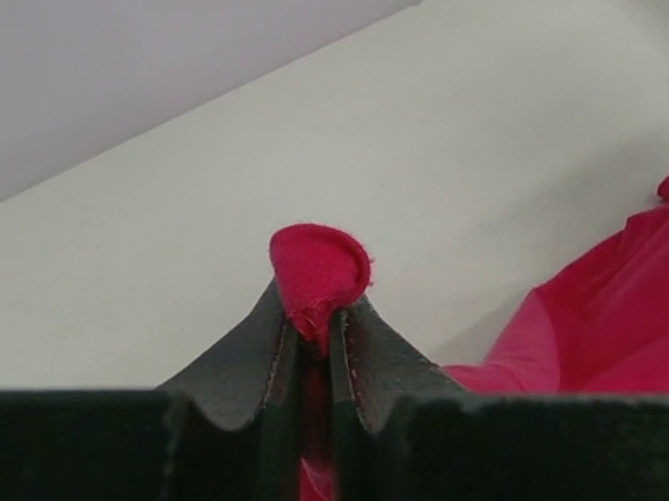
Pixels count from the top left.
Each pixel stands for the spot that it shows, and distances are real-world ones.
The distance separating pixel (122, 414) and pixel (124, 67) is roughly 56.5 centimeters.
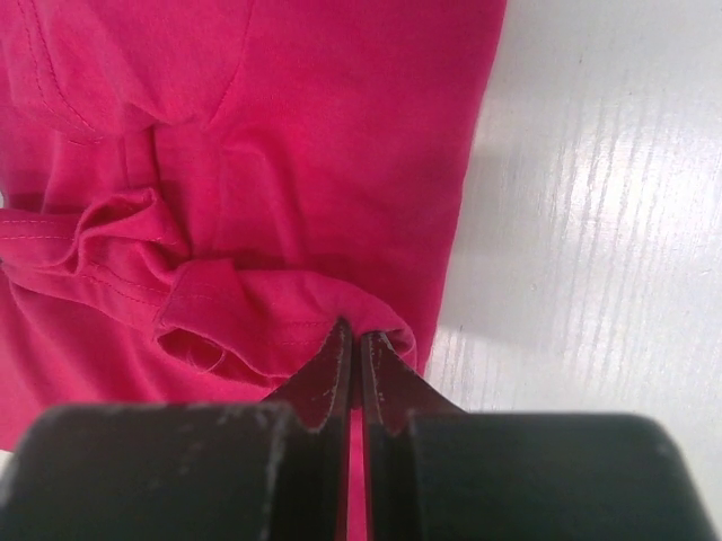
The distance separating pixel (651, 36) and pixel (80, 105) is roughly 19.2 centimeters.
